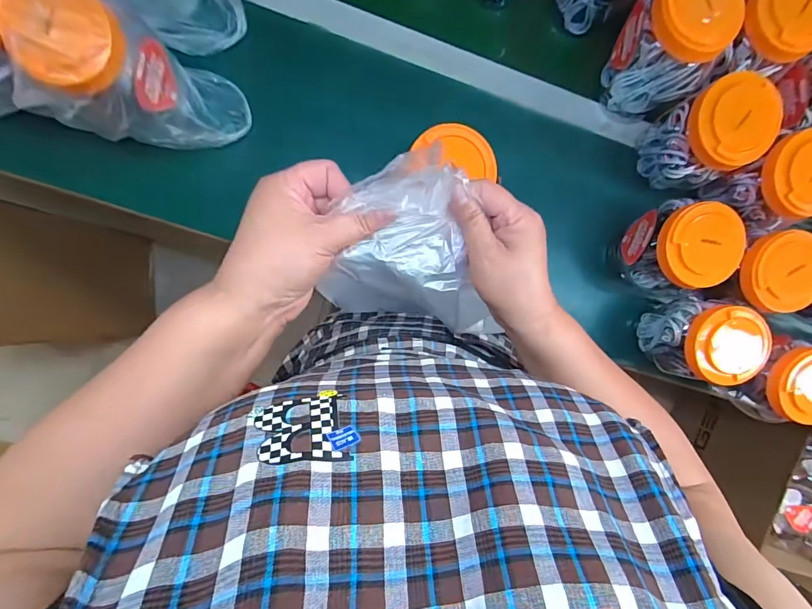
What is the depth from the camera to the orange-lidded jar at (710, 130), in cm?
49.3
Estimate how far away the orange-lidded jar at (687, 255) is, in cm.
51.8
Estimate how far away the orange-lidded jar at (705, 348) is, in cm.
53.1
